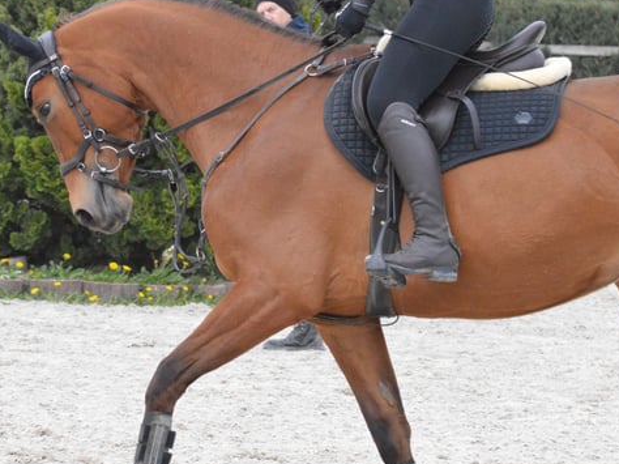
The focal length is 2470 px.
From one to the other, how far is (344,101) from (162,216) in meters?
10.8

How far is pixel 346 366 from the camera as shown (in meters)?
8.58

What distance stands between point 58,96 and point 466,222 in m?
1.78

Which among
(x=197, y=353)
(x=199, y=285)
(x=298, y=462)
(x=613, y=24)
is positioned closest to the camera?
(x=197, y=353)

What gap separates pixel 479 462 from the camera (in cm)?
1094

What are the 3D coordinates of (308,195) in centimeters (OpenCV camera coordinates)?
(0, -12, 819)

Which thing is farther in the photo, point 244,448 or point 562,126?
point 244,448

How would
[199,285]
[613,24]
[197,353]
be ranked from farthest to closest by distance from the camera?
[613,24]
[199,285]
[197,353]

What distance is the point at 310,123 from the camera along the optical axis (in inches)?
334

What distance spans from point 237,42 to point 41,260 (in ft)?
37.9

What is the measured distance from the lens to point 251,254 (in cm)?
808

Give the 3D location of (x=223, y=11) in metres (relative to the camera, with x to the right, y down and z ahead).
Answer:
(-0.32, -0.82, 9.18)

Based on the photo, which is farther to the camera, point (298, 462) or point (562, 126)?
point (298, 462)

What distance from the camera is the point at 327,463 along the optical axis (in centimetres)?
1078

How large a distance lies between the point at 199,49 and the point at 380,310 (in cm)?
139

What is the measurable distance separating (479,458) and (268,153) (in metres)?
3.11

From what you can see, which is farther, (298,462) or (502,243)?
(298,462)

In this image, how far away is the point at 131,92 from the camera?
909 cm

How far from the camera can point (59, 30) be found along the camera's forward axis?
9.17 metres

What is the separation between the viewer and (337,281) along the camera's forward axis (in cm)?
812

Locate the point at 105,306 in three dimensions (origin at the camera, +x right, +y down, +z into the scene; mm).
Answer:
(-1521, 554, 18427)

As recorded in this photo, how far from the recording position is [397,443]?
852cm

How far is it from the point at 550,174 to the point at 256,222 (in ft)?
3.21
